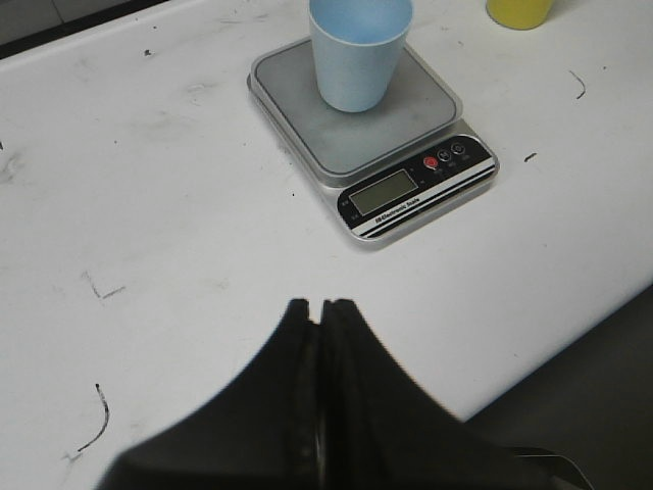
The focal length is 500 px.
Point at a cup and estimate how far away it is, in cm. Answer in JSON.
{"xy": [354, 63], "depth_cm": 35.6}
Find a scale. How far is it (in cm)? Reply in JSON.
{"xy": [393, 165], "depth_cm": 41.1}
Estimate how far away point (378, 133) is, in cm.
41.0
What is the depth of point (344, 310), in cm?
11.3
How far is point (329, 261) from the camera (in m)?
0.391
